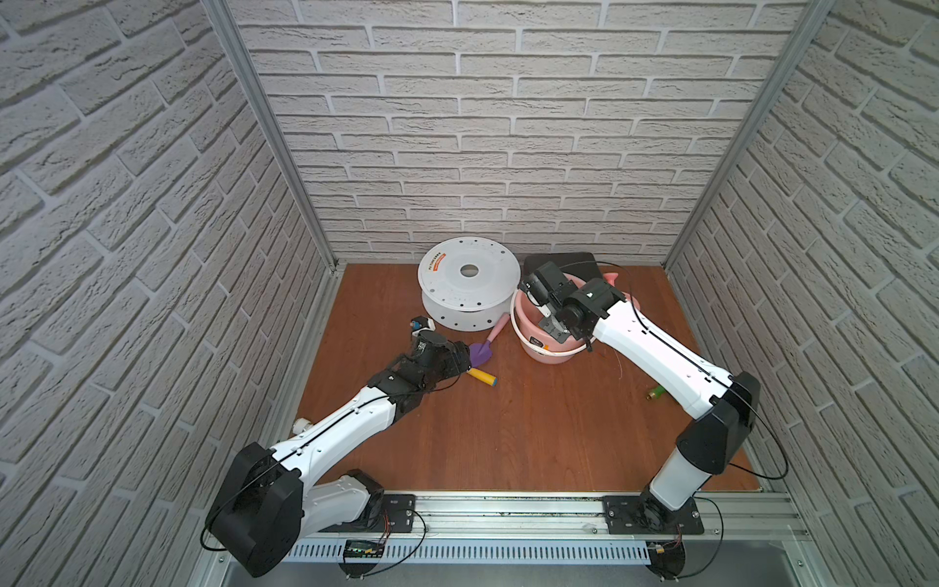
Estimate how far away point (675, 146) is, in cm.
94.3
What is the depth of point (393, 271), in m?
1.221
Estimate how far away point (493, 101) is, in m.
0.855
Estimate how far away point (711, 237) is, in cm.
104.8
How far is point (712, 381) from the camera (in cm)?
45.7
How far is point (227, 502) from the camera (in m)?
0.421
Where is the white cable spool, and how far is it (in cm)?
(466, 284), 104.6 cm
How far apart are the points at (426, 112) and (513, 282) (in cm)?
50.3
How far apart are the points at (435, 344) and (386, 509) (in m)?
0.401
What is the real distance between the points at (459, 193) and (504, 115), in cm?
26.0
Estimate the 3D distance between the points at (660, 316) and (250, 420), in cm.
116.8
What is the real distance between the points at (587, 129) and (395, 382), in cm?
77.4
